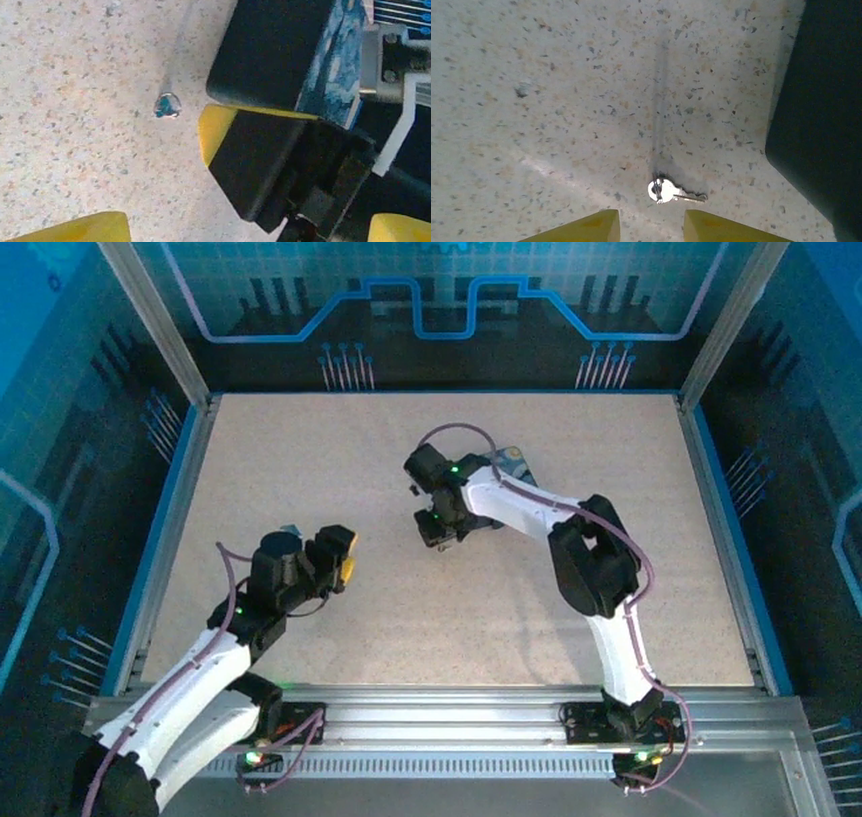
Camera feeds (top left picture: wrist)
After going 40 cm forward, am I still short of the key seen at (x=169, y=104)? no
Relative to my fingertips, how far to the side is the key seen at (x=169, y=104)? 5.4 cm to the left
